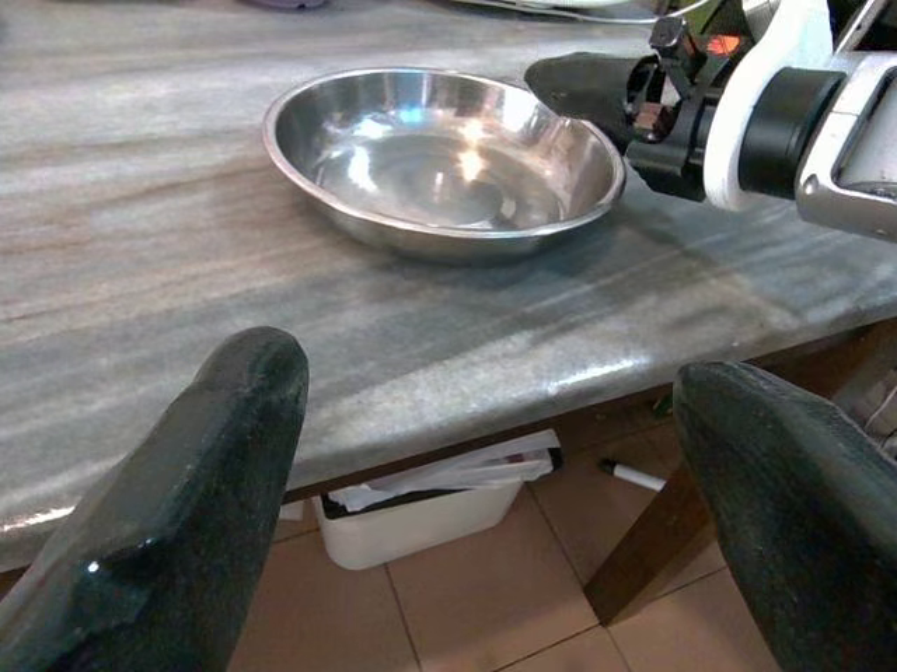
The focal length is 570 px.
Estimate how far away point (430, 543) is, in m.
0.855
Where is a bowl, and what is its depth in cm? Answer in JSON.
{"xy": [436, 156], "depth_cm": 26.1}
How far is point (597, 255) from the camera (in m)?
0.226
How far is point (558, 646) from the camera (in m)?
0.803
